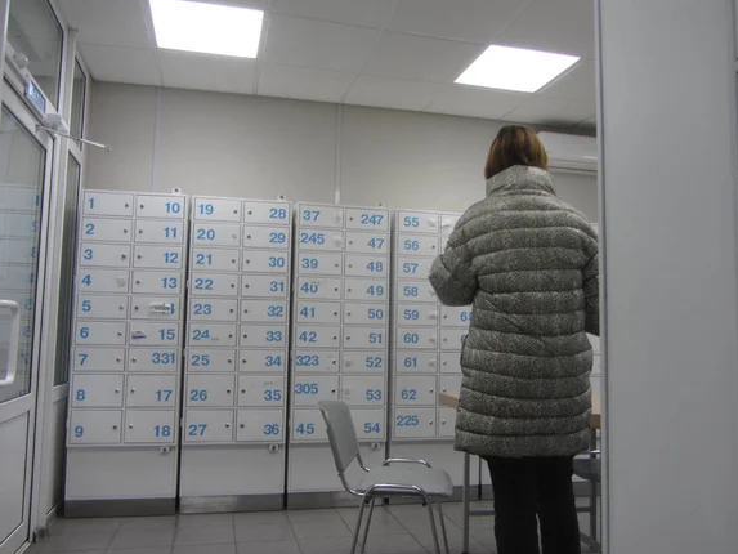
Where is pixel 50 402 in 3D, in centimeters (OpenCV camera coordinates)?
(-182, 72, 313)

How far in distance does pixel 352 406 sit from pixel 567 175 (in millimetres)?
2858

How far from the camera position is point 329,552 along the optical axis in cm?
292

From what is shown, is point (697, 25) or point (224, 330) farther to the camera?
point (224, 330)

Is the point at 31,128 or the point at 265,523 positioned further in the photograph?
the point at 265,523

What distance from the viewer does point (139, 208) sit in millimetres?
3519

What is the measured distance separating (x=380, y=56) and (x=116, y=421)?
286 centimetres

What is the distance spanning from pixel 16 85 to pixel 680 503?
2.88 meters

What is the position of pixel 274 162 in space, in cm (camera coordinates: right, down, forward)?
(-72, -88, 422)

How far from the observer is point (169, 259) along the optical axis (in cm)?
353

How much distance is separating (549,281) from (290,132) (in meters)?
3.26

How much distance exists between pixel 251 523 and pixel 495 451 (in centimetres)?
247

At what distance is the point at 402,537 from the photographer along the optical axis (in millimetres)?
3150

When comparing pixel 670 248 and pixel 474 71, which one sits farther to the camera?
pixel 474 71

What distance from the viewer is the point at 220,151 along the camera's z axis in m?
4.12

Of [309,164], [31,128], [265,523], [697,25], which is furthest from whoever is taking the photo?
[309,164]

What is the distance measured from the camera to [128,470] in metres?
3.43

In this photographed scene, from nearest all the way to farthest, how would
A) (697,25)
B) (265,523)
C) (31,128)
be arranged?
(697,25) → (31,128) → (265,523)

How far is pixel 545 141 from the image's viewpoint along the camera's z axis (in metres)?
4.58

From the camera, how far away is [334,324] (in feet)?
12.2

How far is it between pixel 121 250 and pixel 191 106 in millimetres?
1295

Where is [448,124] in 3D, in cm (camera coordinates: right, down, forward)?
(67, -128, 462)

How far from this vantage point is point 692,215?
0.81 metres
